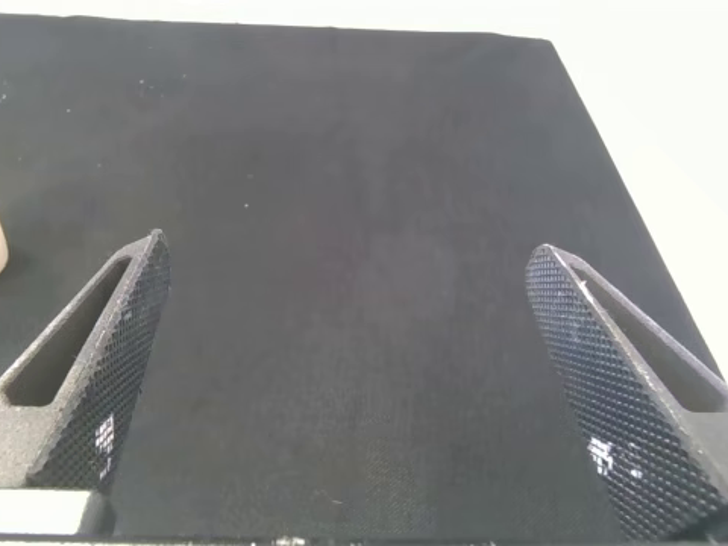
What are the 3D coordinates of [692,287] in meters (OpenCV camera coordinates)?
(0.251, 0.011, 0.403)

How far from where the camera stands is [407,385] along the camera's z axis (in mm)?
317

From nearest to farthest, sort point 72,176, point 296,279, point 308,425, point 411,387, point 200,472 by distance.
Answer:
1. point 200,472
2. point 308,425
3. point 411,387
4. point 296,279
5. point 72,176

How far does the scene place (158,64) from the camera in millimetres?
539

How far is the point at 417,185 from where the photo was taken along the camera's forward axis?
0.447 metres

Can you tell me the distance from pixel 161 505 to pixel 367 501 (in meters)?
0.111

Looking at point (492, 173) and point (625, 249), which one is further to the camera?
point (492, 173)

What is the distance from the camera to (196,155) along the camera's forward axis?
0.445 metres

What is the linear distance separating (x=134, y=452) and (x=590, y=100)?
57.7 centimetres

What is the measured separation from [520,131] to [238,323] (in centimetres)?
35.6

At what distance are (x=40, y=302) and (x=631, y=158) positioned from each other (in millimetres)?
542

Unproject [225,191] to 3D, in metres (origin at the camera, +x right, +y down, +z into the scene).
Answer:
(-0.121, -0.070, 0.419)

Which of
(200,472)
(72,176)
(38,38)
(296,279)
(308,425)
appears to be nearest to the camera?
(200,472)

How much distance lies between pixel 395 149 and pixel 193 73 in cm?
24.7

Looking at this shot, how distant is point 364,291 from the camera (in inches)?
14.30

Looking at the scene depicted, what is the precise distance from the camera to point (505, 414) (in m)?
0.312

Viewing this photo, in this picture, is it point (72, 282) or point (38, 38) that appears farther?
point (38, 38)

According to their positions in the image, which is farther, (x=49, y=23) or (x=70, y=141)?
(x=49, y=23)

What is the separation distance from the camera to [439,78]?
0.572 metres

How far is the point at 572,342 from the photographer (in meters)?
0.116

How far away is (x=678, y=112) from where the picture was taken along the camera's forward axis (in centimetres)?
57.7

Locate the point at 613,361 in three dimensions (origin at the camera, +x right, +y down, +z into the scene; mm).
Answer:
(48, 17, 101)

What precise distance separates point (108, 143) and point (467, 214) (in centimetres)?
33.8
